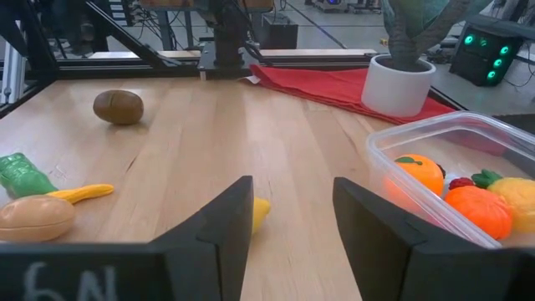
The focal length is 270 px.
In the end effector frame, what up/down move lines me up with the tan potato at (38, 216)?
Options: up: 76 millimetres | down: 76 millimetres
down: 76 millimetres
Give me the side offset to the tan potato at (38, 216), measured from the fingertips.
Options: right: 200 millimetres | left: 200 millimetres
left: 200 millimetres
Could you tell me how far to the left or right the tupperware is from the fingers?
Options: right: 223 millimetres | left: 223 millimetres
right: 223 millimetres
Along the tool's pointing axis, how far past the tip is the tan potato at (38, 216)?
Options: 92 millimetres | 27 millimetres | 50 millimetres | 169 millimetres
92 millimetres
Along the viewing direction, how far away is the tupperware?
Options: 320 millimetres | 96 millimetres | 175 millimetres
320 millimetres
